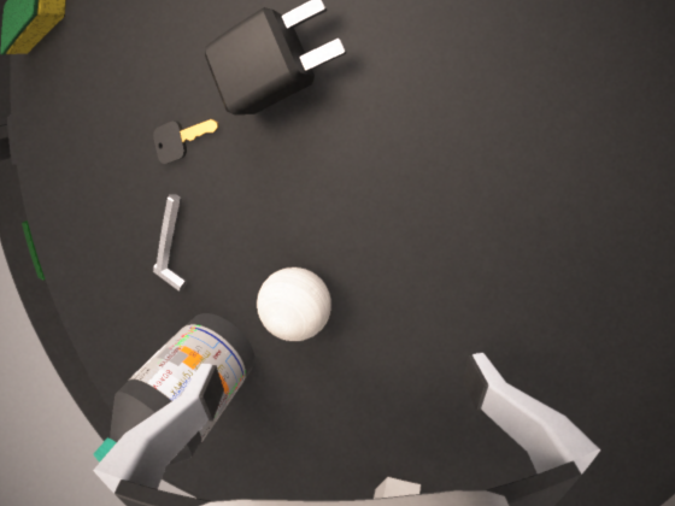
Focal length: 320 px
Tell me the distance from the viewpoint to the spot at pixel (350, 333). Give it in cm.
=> 18.4 cm.
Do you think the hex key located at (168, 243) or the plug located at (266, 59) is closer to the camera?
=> The plug.
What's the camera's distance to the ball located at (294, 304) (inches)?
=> 5.7 in.
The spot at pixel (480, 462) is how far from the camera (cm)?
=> 21.0 cm.
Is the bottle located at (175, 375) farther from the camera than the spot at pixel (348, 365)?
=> No.
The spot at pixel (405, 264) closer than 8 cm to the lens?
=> No.
